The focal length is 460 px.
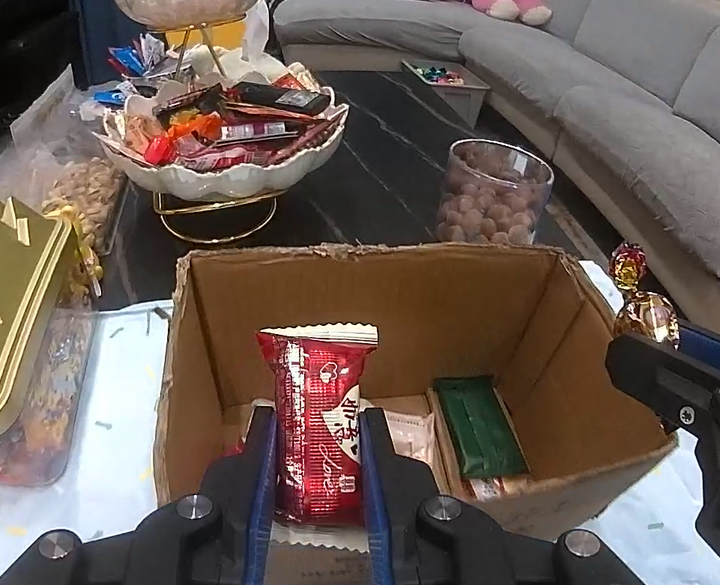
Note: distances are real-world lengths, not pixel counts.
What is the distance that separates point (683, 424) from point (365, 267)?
0.19 m

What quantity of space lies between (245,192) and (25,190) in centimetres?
23.2

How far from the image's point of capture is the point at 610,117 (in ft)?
3.25

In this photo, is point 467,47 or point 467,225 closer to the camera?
point 467,225

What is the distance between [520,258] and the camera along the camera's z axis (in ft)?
0.89

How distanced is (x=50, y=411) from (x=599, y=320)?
364 mm

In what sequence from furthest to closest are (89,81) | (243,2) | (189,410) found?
(89,81) > (243,2) > (189,410)

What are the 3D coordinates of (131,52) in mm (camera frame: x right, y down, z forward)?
(-421, -461, 709)

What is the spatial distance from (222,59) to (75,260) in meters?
0.55

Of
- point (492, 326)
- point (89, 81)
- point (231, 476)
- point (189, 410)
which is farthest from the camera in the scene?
point (89, 81)

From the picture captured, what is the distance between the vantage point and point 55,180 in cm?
38.0

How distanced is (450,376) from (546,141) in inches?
48.34

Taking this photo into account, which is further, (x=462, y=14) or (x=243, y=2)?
(x=462, y=14)

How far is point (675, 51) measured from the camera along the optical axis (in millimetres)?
1250

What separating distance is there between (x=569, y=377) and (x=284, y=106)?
0.40 meters

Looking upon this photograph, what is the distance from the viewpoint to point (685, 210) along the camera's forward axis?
2.578 feet

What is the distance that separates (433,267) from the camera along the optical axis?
265mm

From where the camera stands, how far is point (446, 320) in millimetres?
298

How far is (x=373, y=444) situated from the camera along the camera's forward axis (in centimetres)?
10.0

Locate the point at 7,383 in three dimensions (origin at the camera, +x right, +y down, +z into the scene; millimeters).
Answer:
(-210, 54, 213)

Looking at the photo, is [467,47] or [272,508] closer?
[272,508]

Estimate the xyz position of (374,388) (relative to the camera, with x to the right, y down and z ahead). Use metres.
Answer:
(0.012, 0.071, 0.339)

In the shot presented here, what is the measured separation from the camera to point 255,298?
25.8 centimetres
